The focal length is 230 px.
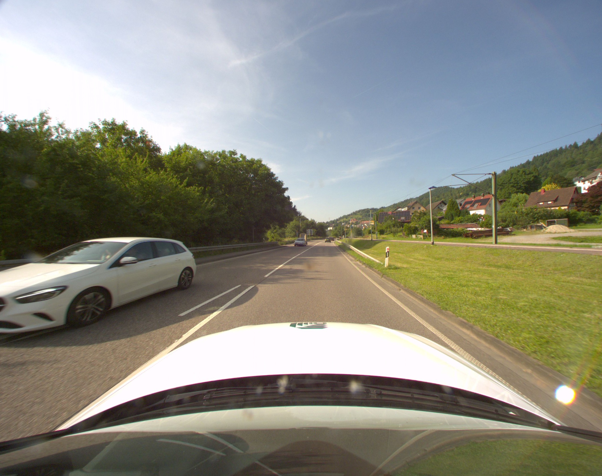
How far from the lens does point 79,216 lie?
8.75 meters

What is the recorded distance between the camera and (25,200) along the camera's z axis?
27.4 feet

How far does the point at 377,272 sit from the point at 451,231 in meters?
45.3

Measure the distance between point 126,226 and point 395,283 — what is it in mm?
12906

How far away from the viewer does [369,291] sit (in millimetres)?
6441

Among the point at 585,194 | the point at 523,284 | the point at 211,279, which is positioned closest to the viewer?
the point at 523,284

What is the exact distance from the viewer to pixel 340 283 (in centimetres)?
769

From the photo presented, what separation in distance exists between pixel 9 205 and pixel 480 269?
58.4 ft

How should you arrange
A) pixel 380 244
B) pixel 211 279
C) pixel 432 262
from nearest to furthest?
1. pixel 211 279
2. pixel 432 262
3. pixel 380 244

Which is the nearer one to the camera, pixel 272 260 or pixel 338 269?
pixel 338 269

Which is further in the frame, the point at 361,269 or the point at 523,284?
the point at 361,269

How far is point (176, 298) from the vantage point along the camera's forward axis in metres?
5.77

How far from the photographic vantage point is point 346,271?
10.4 meters

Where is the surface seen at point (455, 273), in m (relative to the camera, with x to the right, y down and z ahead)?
(5.65, 1.36, 8.46)

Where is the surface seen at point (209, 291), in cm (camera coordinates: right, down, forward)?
(-274, 155, 646)

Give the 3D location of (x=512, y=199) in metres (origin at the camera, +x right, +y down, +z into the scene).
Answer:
(71.84, -12.56, 78.26)

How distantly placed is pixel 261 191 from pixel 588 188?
8588 cm

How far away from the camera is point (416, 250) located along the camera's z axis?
722 inches

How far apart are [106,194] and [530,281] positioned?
53.4 feet

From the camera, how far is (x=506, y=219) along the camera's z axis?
44.9 m

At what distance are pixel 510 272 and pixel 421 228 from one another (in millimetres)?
39664

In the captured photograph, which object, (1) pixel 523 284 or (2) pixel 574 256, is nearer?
(1) pixel 523 284

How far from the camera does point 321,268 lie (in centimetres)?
1151
